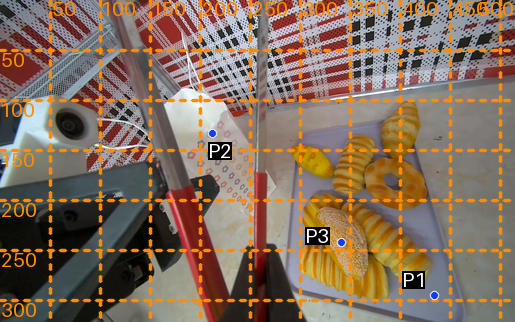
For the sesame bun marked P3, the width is 0.062 metres.
